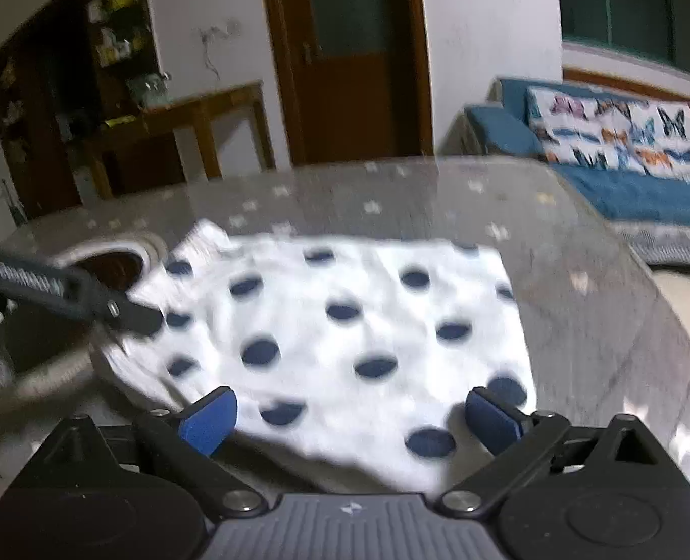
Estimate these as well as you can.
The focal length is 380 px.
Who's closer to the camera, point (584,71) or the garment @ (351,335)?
garment @ (351,335)
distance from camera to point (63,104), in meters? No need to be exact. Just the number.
2.7
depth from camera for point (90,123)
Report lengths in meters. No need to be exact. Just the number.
3.0
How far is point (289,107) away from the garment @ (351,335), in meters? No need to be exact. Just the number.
2.2
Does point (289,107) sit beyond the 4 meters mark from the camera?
no
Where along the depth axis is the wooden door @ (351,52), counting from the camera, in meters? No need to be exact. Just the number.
2.0
